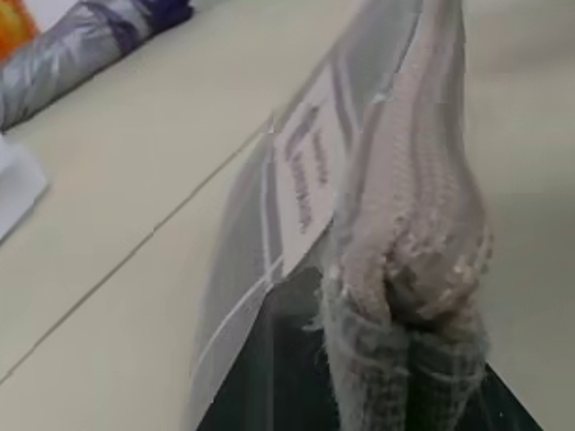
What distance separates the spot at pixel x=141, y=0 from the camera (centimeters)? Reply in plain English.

54.2 centimeters.

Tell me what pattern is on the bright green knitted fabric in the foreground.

The knitted fabric is grey, not green.

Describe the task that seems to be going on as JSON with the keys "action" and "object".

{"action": "handling", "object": "grey knitted fabric item"}

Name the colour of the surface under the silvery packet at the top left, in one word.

Cream

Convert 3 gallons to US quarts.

3 US gallons is equal to 12 US quarts.

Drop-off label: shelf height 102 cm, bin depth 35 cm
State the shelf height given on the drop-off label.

The shelf height is 102 cm.

